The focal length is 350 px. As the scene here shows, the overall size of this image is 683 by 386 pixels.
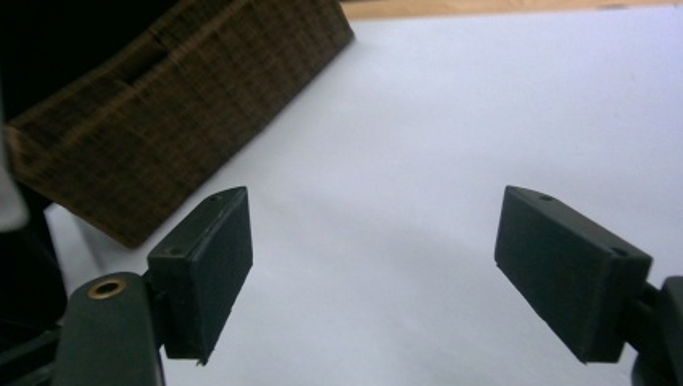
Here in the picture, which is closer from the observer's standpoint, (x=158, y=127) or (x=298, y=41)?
(x=158, y=127)

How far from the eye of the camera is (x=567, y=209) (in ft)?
0.272

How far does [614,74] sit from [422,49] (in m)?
0.182

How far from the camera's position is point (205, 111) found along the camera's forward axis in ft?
1.193

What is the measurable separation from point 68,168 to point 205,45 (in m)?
0.167

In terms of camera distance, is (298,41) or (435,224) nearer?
(435,224)

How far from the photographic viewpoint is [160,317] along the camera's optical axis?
6.7 cm

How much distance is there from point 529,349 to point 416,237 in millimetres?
91

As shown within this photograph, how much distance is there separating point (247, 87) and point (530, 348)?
1.143 ft

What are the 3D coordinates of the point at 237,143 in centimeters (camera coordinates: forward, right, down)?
(39.7, -11.7, -5.5)

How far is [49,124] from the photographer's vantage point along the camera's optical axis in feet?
1.597

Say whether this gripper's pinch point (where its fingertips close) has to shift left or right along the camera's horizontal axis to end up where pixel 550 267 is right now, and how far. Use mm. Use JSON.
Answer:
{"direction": "right", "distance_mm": 40}

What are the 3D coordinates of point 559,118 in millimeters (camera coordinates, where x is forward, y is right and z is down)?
(247, 155, -53)

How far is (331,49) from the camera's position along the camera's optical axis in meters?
0.441

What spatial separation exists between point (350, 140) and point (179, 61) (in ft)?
0.591

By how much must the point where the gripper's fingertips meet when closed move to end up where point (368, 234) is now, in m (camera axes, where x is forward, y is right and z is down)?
(0.143, 0.011, 0.024)

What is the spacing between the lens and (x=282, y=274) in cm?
26.5

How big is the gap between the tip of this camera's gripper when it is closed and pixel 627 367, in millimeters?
133

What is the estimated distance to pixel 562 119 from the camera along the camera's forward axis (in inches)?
9.61

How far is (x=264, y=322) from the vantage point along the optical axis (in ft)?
0.803

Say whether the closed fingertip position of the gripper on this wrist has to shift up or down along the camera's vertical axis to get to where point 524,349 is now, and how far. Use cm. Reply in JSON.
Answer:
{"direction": "down", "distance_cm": 7.1}

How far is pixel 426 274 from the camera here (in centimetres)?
21.7

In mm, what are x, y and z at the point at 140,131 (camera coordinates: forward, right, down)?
(331, -190, -58)

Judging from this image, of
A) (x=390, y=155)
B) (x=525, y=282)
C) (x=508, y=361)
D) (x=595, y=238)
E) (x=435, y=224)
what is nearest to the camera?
(x=595, y=238)

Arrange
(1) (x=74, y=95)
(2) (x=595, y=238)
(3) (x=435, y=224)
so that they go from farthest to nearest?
(1) (x=74, y=95), (3) (x=435, y=224), (2) (x=595, y=238)

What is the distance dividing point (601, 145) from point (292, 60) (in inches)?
12.54

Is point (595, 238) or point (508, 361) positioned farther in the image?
point (508, 361)
